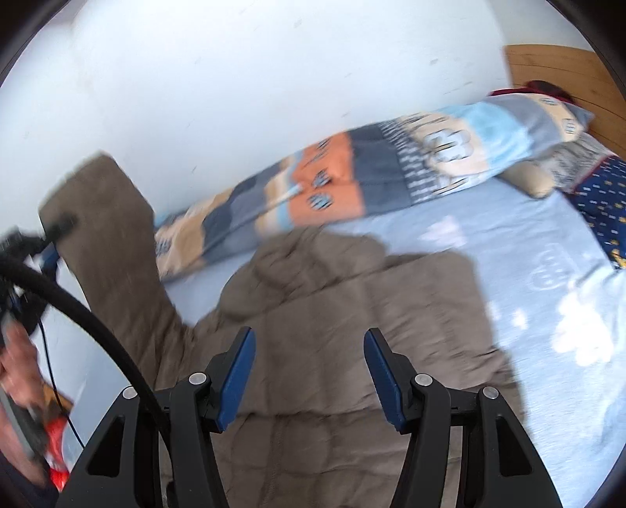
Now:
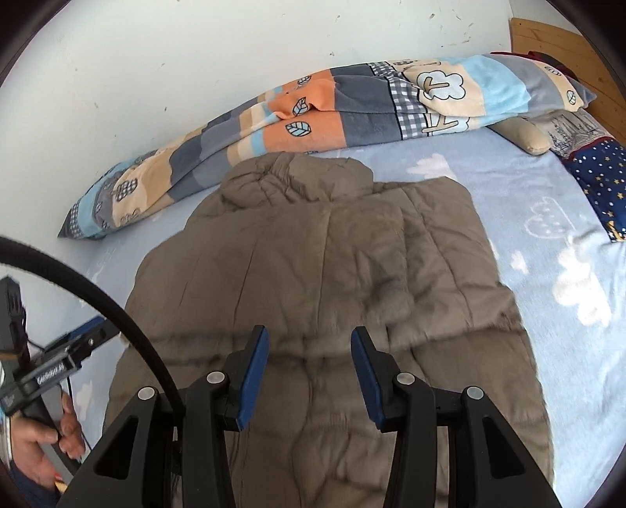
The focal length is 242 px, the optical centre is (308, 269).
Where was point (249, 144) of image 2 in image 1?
[275, 215]
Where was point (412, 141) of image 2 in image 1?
[424, 204]
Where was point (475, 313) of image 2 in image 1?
[471, 375]
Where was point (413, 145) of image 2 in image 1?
[426, 209]
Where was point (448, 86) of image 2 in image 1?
[453, 146]
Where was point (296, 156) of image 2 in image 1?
[318, 234]
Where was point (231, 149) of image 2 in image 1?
[259, 220]
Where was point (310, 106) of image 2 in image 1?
[330, 178]
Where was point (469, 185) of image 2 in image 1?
[476, 247]
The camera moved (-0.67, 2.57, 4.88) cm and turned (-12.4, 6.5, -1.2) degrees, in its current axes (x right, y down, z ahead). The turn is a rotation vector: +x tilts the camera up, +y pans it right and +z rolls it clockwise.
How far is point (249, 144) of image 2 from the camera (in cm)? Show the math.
Match in image 1: (275, 215)
Lens distortion: too large to triangulate
Depth ≈ 47.1 cm
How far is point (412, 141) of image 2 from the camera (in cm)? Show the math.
Match in image 1: (424, 204)
Lens distortion: too large to triangulate
Depth ≈ 42.5 cm
